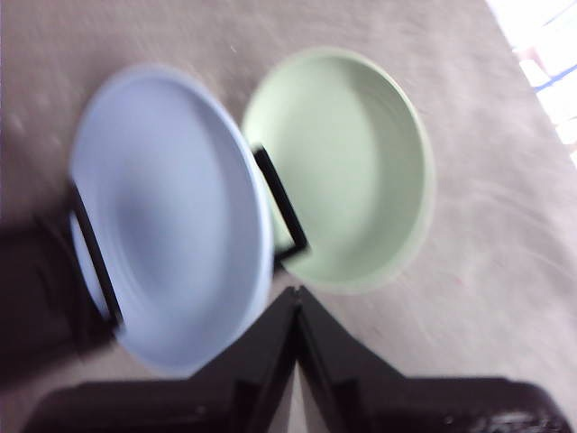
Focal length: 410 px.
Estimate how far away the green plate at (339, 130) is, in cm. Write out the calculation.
True size: about 19.6 cm
Edges: (309, 50), (380, 283)
Size in the image = sqrt((380 - 309)^2 + (283 - 50)^2) = 244 px
Depth = focal length * true size / size in the image = 410 * 19.6 / 244 = 32.9 cm
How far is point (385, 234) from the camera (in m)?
0.33
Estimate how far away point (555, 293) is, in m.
0.62
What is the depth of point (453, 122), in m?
0.65
